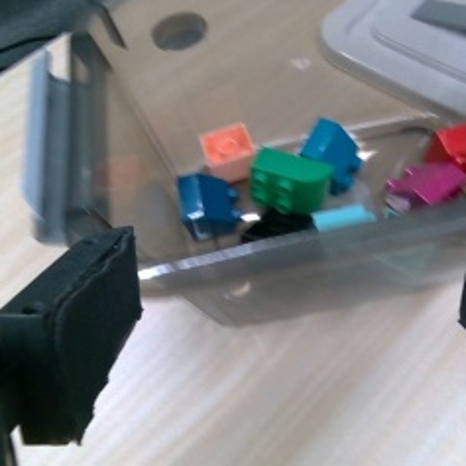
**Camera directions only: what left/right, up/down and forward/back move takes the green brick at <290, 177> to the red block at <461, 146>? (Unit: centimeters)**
right: 10.4, up: 2.1, forward: 1.2

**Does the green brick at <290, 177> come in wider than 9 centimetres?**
no

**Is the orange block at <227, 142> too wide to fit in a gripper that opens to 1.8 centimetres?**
yes

